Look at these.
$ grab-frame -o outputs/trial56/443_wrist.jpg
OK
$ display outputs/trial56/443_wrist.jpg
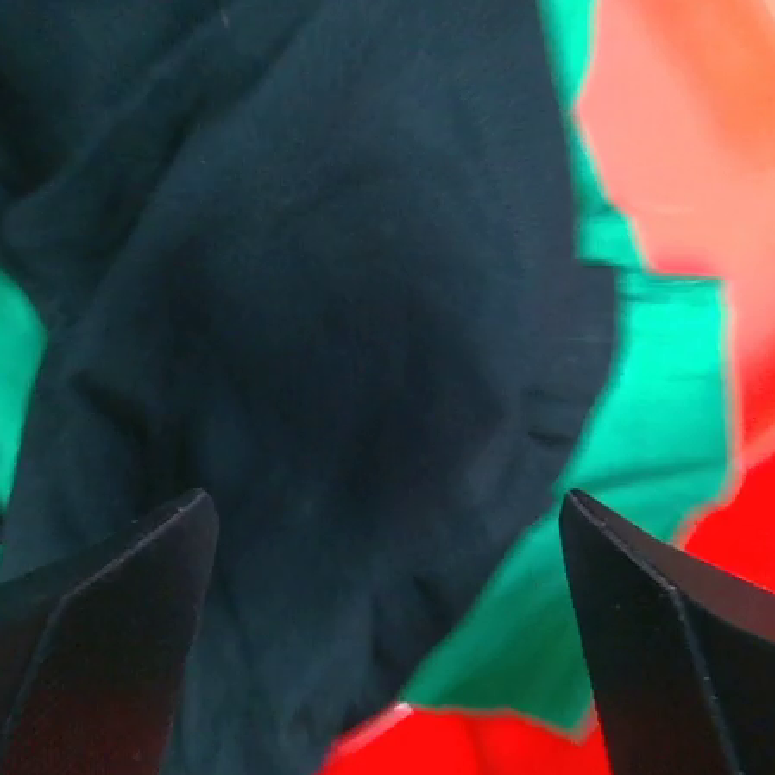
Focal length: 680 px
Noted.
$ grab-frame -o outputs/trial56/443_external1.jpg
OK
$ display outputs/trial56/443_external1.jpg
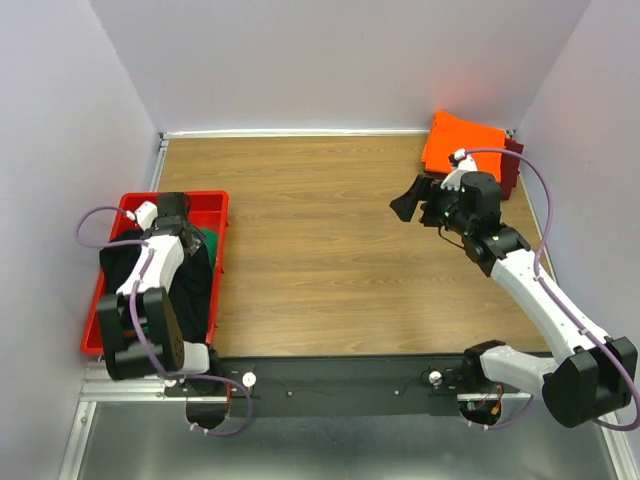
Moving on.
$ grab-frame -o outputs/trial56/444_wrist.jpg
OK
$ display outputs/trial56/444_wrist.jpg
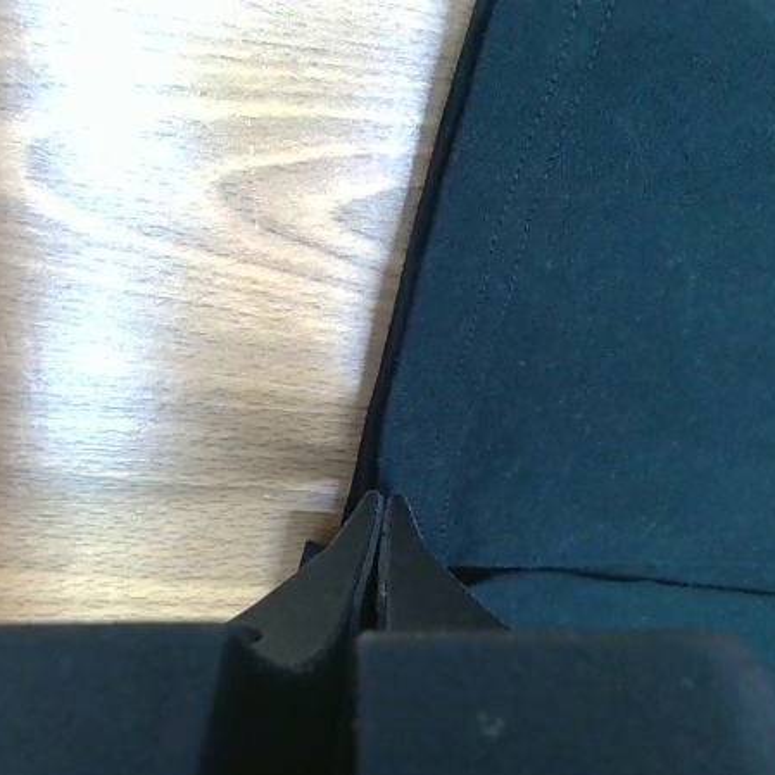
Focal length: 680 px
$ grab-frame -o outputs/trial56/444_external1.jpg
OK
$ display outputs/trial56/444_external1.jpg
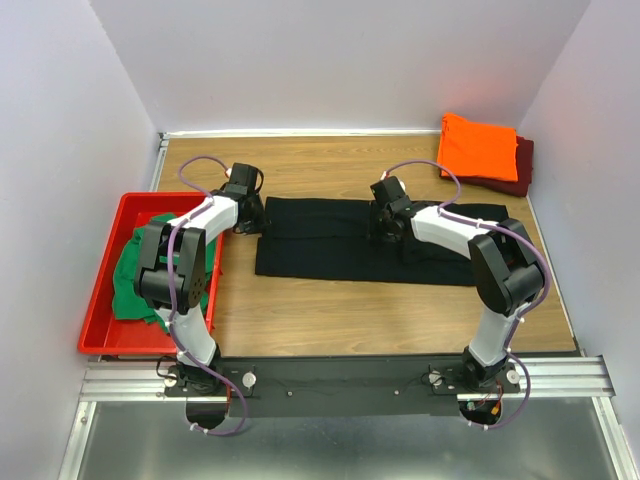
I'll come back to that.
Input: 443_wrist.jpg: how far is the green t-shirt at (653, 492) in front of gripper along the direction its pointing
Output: 0.035 meters or so.
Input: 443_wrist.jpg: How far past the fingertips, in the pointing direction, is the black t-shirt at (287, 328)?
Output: Close to 0.053 meters.
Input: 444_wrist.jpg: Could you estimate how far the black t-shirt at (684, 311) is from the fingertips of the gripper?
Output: 0.086 meters away.
